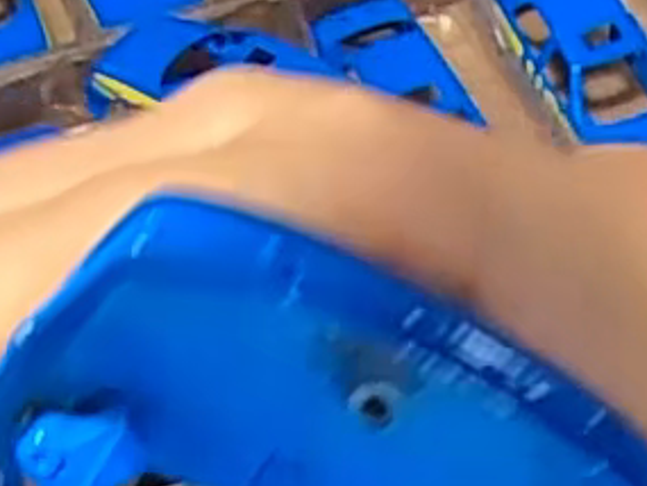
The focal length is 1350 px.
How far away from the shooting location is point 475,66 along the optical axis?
0.60 meters

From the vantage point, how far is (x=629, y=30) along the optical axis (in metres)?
0.55

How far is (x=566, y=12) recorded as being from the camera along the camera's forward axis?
0.56 meters

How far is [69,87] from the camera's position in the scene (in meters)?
0.55

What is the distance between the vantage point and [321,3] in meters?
0.57

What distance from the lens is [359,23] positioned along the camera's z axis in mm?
571

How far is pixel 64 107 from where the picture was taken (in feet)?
1.90

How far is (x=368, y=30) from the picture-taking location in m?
0.57
